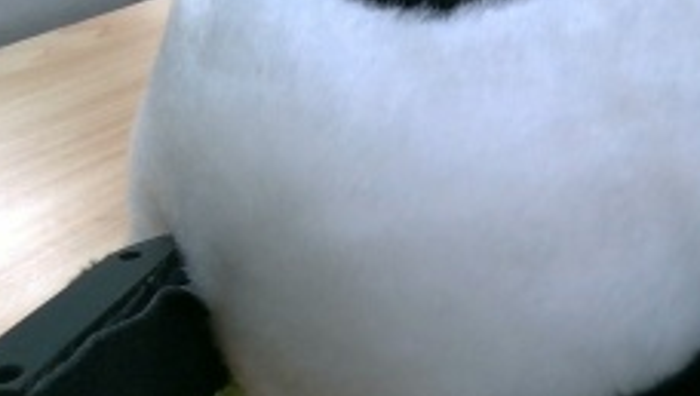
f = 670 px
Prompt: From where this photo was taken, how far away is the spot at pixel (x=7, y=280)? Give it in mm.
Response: Roughly 263 millimetres.

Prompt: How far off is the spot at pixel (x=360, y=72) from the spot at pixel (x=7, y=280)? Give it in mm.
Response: Roughly 236 millimetres.

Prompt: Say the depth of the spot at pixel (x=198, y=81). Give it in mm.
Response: Roughly 77 millimetres.

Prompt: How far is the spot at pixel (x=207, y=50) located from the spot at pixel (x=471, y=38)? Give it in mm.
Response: Roughly 30 millimetres.

